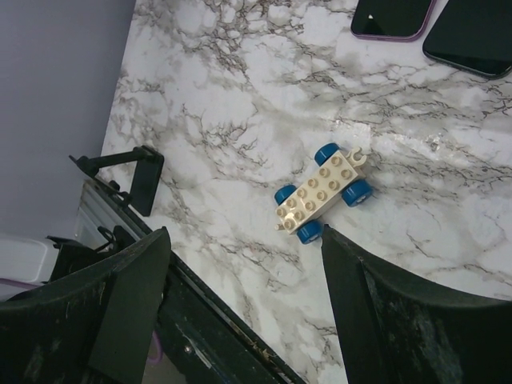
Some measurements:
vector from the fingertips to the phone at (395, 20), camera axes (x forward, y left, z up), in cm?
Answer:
13.1, -13.0, 17.6
